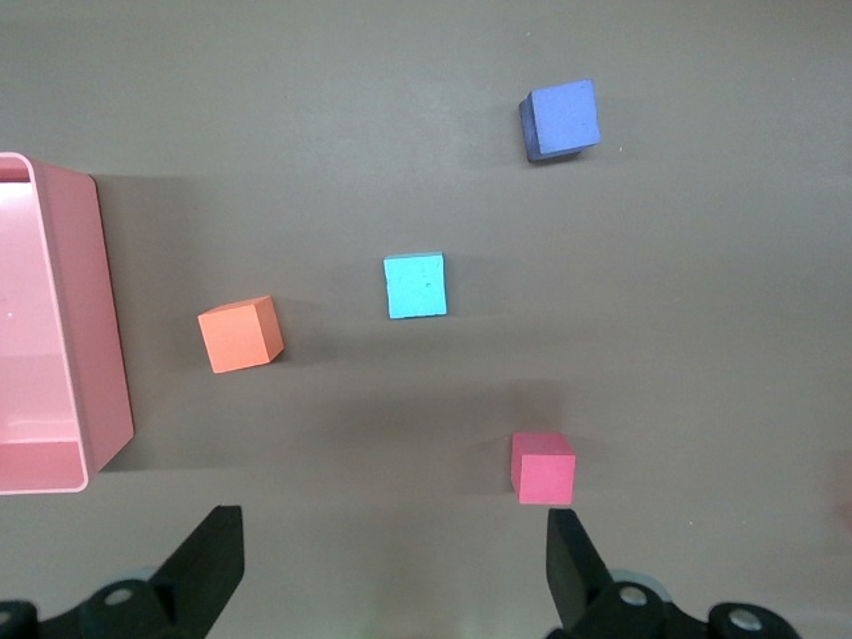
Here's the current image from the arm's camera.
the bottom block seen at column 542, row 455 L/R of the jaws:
Right.
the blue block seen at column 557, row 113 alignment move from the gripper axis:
13 centimetres to the right / 23 centimetres up.
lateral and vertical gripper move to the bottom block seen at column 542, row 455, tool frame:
13 centimetres to the right / 11 centimetres down.
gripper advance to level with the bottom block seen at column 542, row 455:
38 centimetres.
